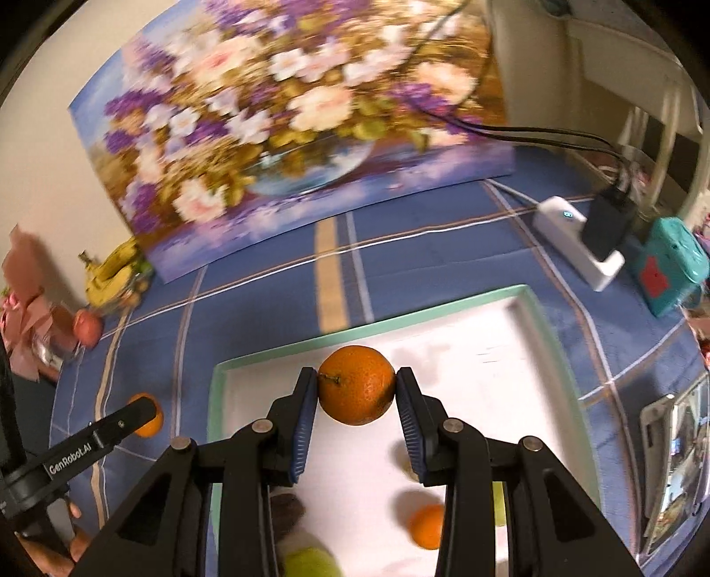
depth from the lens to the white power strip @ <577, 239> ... 20 cm
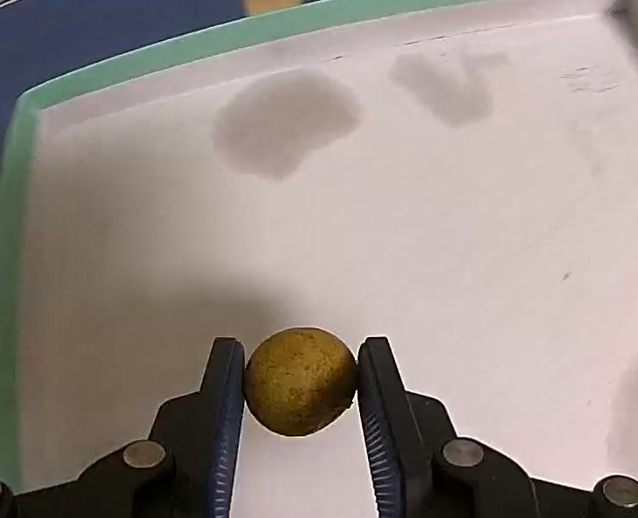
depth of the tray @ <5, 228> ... 19 cm
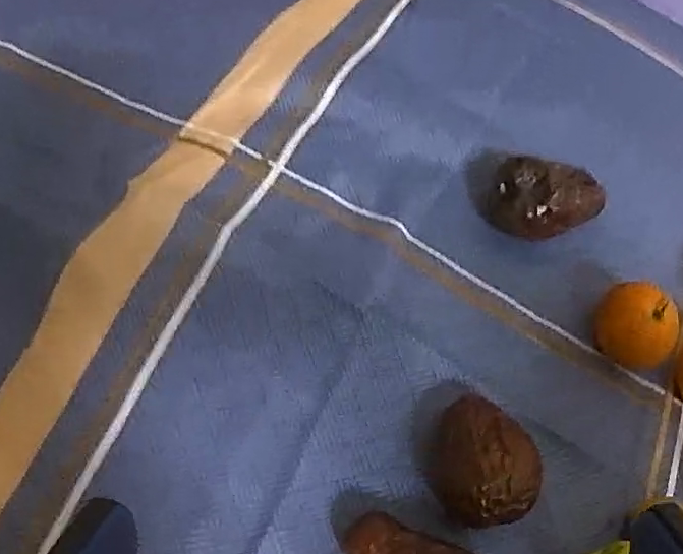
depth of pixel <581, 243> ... 26 cm
